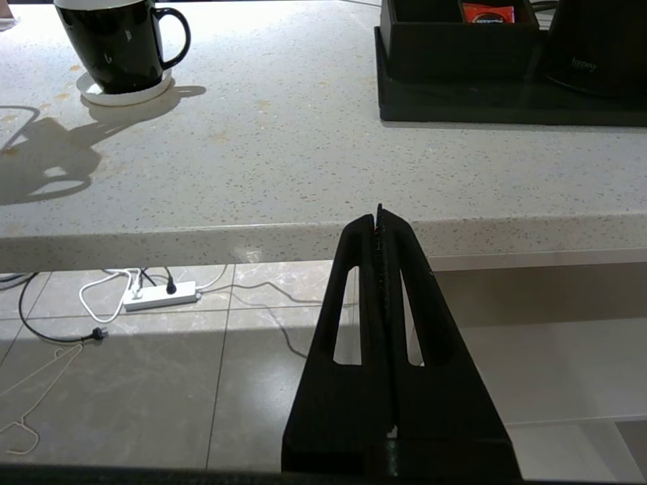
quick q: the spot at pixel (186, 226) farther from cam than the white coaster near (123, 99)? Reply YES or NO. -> NO
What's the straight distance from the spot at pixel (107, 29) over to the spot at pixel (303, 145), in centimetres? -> 22 centimetres
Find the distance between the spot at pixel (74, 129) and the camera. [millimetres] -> 429 millimetres
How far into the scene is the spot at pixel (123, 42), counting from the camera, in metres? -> 0.43 metres
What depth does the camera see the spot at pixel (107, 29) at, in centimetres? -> 42 centimetres
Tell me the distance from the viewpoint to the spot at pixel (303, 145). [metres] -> 0.40 metres
